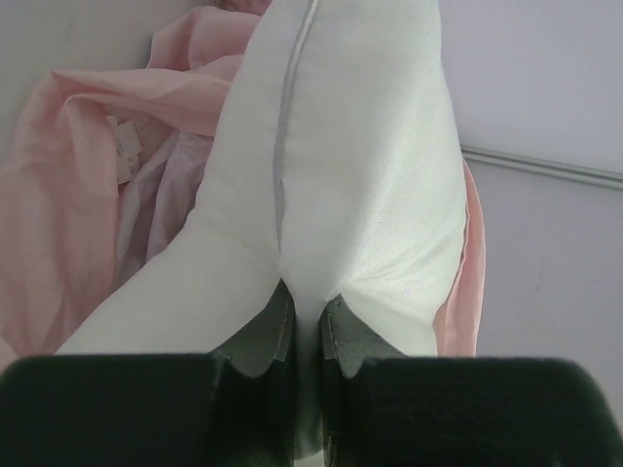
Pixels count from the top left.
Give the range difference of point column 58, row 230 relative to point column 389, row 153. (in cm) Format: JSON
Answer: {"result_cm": 13.9}
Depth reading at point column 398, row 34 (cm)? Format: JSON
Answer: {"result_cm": 14.8}
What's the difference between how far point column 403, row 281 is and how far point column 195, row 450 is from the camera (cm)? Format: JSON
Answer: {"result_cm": 13.3}
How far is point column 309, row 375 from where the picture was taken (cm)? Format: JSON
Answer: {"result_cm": 10.6}
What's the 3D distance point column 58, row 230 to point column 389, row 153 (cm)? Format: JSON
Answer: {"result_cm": 26.1}
